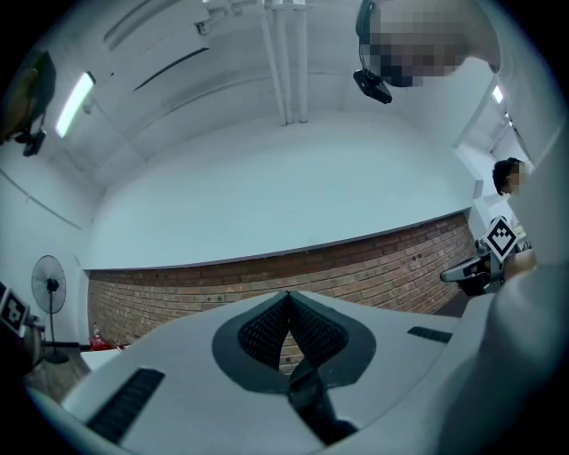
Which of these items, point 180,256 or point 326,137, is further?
point 326,137

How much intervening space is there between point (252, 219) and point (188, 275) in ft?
2.03

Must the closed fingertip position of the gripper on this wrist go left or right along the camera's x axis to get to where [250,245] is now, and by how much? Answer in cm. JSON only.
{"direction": "left", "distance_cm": 20.7}

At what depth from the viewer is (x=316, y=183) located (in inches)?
34.89

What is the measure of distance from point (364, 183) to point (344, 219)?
0.37 metres

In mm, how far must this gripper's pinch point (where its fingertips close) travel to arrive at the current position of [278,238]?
633

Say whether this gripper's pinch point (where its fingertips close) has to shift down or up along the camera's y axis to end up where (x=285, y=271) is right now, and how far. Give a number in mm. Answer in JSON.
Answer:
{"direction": "down", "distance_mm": 215}

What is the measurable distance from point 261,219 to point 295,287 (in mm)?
454

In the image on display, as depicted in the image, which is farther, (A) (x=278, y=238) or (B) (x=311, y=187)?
(B) (x=311, y=187)

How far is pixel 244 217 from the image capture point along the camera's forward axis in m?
0.81

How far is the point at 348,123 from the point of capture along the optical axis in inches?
49.24

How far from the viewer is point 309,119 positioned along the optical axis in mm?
1287

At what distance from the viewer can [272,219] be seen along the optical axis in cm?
79.3

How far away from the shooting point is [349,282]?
73.1 cm

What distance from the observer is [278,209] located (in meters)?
0.82

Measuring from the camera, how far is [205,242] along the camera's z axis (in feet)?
2.48

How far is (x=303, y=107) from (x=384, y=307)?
184.0 centimetres

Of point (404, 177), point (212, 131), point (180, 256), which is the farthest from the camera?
point (212, 131)

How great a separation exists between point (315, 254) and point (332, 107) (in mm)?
1874

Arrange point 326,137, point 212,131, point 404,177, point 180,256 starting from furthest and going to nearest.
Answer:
point 212,131, point 326,137, point 404,177, point 180,256

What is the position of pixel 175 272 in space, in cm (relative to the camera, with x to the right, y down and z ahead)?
(-82.3, 33.8, 80.9)

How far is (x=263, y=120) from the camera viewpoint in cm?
133.1

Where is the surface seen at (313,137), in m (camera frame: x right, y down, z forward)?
(0.262, -0.858, 1.123)

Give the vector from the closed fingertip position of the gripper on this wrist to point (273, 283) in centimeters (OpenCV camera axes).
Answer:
(-8.2, 28.5, 65.1)

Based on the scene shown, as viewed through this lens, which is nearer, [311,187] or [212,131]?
[311,187]

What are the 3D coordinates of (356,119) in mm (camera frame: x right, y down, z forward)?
(891, -1355, 1297)

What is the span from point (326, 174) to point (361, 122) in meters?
1.16
